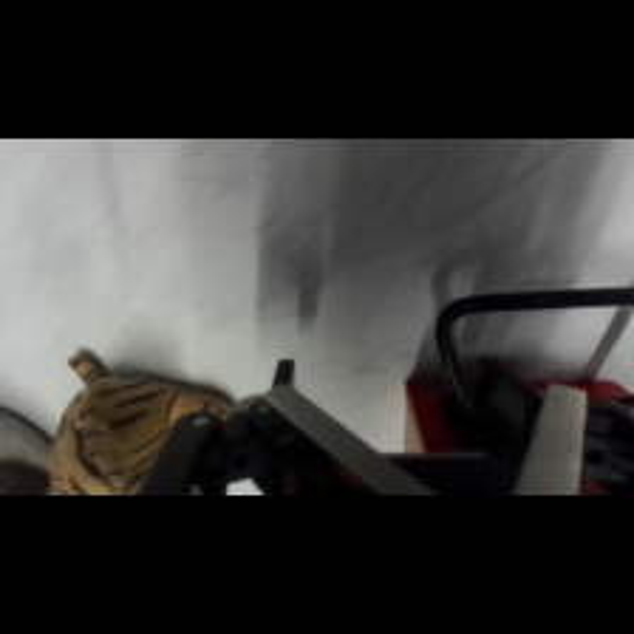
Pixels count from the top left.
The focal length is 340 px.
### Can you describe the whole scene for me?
The view looks over a pale, slightly wrinkled surface with soft grey shadows falling across it. A tan plush with black stripes sits at the lower left beside part of a greyish round object, and a red object with a curved black bar is at the lower right. Dark and metallic gripper parts reach in from the bottom edge.

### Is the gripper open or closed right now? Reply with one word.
Open

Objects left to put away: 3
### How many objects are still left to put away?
There are 3 objects left to put away.

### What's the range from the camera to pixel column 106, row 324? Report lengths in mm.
203 mm

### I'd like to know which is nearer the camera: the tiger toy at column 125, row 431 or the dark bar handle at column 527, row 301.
The dark bar handle

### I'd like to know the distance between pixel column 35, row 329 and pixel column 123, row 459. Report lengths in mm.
112 mm

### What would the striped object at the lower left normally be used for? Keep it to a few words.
Playing with or cuddling

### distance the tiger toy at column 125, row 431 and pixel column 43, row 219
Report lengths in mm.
120 mm

